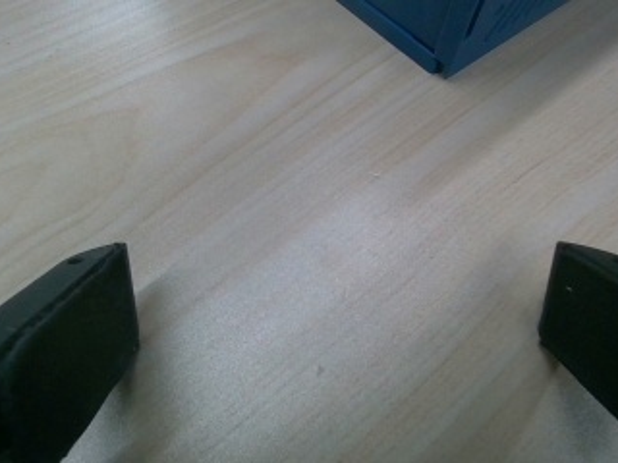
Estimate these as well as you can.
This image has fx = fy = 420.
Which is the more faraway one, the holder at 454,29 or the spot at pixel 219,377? The more distant is the holder at 454,29.
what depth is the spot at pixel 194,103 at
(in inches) Depth: 5.0 in.
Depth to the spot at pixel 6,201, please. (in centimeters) The camera is 11.1 cm from the spot at pixel 6,201.
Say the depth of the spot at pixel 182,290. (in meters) The depth is 0.101 m.
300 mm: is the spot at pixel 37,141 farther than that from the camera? no
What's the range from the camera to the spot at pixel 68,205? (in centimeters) About 11.1 cm from the camera.
